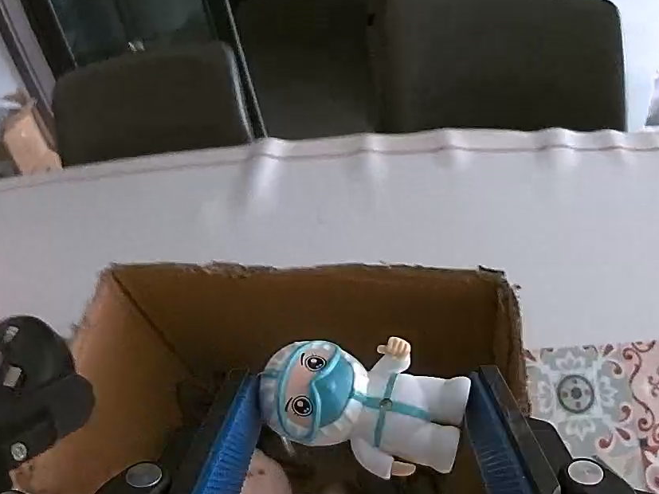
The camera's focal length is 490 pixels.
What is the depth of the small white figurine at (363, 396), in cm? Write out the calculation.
Physical size ≈ 4.7 cm
Edges: (271, 358), (459, 436)
Size in pixels = sqrt((459 - 271)^2 + (436 - 358)^2) = 204 px
Depth = focal length * physical size / size in pixels = 490 * 4.7 / 204 = 11.3 cm
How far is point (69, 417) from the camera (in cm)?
12.9
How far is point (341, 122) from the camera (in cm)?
189.9
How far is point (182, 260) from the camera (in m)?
0.492
